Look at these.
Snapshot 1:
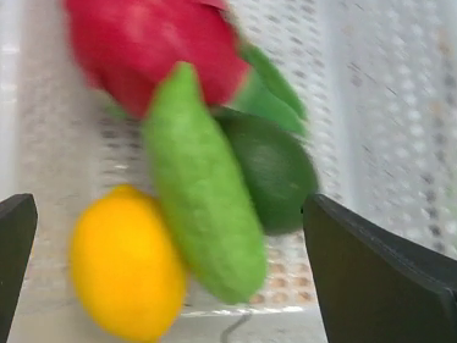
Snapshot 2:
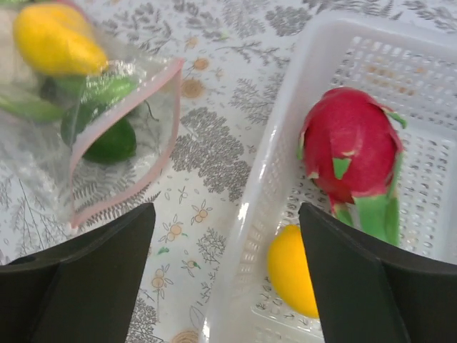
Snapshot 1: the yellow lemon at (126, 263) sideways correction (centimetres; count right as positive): -2.3
